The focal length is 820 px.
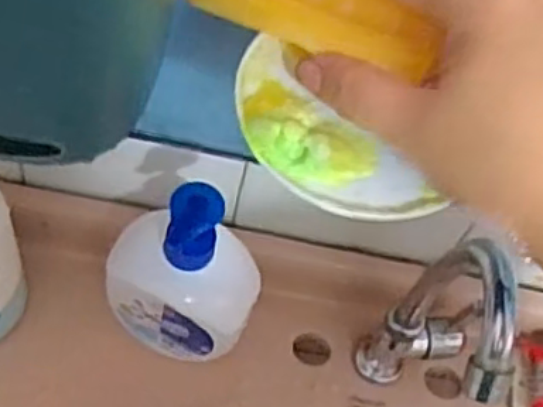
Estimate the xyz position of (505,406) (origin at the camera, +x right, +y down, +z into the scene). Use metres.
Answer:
(0.162, 0.142, 0.584)

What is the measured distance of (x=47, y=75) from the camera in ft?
0.877

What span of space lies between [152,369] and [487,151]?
35.3cm

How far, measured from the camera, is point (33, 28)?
25.6 cm

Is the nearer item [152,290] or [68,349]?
[152,290]

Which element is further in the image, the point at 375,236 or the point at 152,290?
the point at 375,236

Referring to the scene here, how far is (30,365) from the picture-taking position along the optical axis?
1.807ft

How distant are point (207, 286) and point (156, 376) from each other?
96mm

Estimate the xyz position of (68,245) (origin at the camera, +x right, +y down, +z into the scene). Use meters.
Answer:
(-0.146, 0.030, 0.581)

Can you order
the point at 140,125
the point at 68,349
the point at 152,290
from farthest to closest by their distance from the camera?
the point at 68,349
the point at 152,290
the point at 140,125

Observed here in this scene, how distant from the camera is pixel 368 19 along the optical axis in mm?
321

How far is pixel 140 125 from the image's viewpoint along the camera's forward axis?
315 millimetres

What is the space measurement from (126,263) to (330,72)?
0.797 ft

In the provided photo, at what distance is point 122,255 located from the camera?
1.683 ft

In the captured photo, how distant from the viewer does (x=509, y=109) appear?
10.46 inches

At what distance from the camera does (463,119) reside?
27.3 centimetres

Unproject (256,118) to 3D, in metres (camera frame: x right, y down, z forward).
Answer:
(-0.006, -0.032, 0.318)

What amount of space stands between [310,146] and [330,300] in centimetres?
29.9

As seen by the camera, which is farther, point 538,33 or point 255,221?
point 255,221

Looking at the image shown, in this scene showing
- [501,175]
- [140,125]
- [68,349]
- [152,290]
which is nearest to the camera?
[501,175]

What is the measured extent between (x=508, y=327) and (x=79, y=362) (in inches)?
11.68

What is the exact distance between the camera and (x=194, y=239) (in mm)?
457

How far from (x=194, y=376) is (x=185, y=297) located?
3.41 inches
